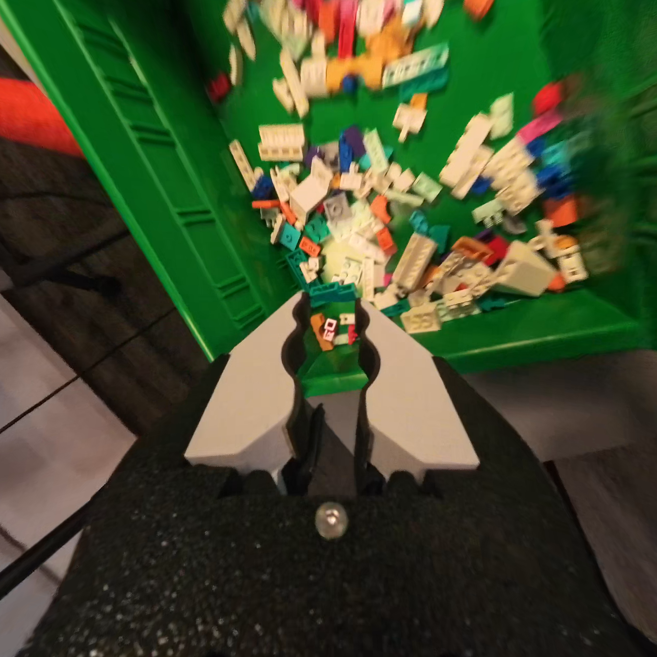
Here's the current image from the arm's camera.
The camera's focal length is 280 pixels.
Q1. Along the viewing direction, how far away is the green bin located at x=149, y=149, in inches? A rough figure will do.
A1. approx. 6 inches

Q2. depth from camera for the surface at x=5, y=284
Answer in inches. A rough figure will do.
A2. approx. 71 inches

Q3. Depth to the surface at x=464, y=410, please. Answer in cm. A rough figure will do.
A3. approx. 8 centimetres

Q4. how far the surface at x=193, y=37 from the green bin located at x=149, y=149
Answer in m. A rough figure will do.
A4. approx. 0.10 metres

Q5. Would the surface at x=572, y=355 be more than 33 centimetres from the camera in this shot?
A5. no

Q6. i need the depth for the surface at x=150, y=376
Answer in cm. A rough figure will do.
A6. approx. 174 centimetres

